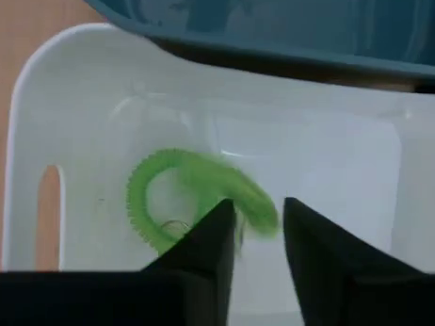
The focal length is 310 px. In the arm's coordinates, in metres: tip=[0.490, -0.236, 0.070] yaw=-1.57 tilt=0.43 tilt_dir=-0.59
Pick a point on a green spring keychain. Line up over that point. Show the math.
Green spring keychain: pixel (202, 200)
Where the gripper would land: (222, 192)
Offset right in the picture ≈ -0.010 m
Offset up in the picture ≈ -0.004 m
Picture right, in the arm's axes = (cos(yaw), sin(yaw)) = (cos(-1.57), sin(-1.57)) = (0.001, -1.000)
Picture up, in the arm's axes = (-sin(yaw), cos(yaw)) = (1.000, 0.001)
Move = offset right × picture right + offset up × picture up = -0.010 × (0.001, -1.000) + (-0.004) × (1.000, 0.001) = (-0.004, 0.010) m
Target = tip + move = (0.490, -0.236) + (-0.004, 0.010) = (0.486, -0.226) m
Length of the move = √((-0.004)² + 0.010²) = 0.011 m
Lined up to begin with (within 0.02 m)? 0.011 < 0.02, so yes
